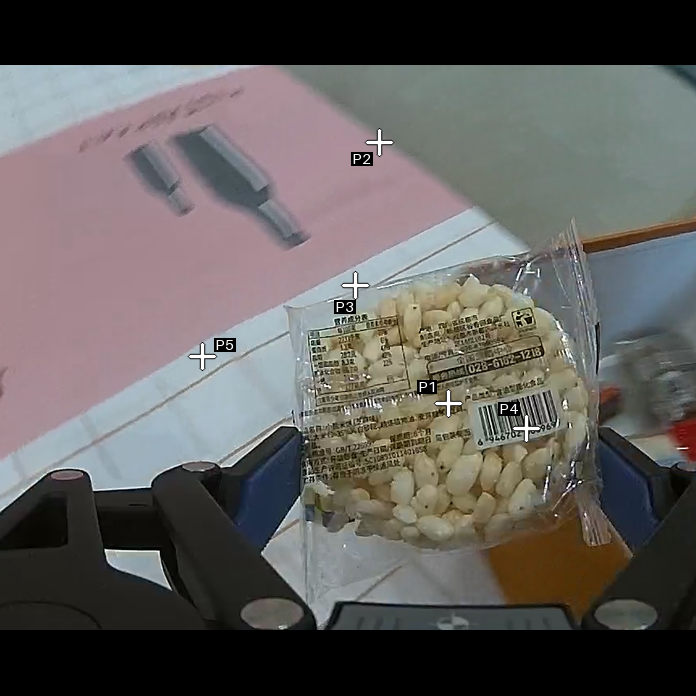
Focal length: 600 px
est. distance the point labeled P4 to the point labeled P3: 260 millimeters.
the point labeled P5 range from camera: 341 millimeters.
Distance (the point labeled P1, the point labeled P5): 230 millimeters.
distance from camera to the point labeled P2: 481 millimeters.
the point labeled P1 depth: 138 millimeters.
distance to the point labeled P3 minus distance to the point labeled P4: 251 millimeters.
